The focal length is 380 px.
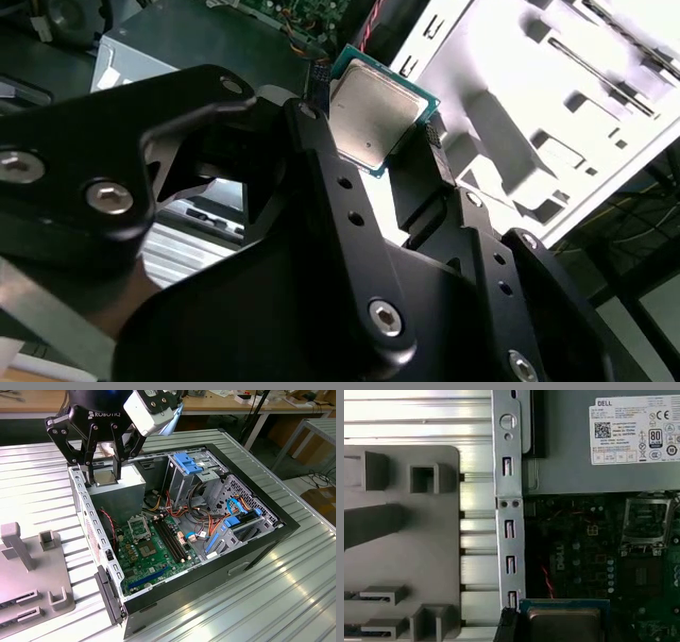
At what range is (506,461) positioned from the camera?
0.227 metres

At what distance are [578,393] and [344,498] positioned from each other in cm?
28.6

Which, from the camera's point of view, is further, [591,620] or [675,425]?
[675,425]

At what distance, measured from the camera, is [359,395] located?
0.405m

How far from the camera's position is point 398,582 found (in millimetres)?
416

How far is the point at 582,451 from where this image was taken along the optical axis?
0.237 meters

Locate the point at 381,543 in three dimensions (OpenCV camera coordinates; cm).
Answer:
(-13.7, 2.8, 41.3)

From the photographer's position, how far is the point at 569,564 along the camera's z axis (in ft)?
1.269

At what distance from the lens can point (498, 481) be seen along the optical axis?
228 millimetres

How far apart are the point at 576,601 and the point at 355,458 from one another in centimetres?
31.0

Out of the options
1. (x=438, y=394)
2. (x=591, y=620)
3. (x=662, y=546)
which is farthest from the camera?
(x=438, y=394)

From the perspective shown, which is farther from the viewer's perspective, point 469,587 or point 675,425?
point 469,587

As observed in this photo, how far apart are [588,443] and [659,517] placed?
0.581 ft

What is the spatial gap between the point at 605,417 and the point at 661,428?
0.121ft

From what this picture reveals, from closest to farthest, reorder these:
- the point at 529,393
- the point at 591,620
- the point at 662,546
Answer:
1. the point at 591,620
2. the point at 529,393
3. the point at 662,546

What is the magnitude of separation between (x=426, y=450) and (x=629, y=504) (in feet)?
0.708

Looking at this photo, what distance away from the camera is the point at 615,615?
0.482 feet

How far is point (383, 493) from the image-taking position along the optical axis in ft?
1.337

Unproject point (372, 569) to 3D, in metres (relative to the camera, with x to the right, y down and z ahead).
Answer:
(-0.147, 0.057, 0.416)

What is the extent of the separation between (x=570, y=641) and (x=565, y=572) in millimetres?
237

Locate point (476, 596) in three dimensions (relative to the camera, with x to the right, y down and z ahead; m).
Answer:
(-0.037, 0.087, 0.415)

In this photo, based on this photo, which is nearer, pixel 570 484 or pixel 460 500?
pixel 570 484

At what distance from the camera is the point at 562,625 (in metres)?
0.153
